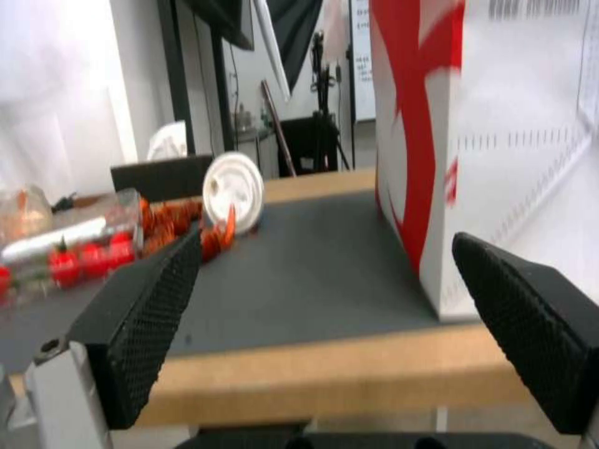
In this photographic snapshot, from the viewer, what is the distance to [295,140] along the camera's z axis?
9.166 ft

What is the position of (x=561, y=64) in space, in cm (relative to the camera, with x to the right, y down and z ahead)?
(14.8, -6.9, 17.0)

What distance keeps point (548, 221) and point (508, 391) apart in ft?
0.269

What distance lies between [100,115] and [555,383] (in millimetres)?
955

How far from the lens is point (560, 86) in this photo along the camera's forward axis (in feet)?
0.565

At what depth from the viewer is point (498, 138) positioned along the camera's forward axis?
7.02 inches

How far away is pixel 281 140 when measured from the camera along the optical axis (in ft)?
8.708

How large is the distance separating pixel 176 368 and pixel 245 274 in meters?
0.128

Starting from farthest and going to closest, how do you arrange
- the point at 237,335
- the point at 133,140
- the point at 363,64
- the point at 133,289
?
the point at 363,64 > the point at 133,140 > the point at 237,335 > the point at 133,289

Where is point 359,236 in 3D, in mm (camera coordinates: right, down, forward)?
(76, 10, 390)

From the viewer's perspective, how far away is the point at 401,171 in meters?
0.267

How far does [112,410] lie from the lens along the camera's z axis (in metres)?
0.071

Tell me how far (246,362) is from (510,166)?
0.195 m

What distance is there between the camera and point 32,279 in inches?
14.07

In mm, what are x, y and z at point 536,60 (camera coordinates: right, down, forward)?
(134, -71, 170)

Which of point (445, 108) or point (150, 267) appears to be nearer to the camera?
point (150, 267)

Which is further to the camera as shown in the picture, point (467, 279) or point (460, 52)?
point (460, 52)

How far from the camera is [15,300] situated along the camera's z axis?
0.331m

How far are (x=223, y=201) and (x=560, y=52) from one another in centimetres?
37.5

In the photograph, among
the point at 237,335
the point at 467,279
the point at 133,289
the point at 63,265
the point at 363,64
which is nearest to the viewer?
the point at 133,289

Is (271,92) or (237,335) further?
(271,92)

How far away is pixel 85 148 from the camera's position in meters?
0.811
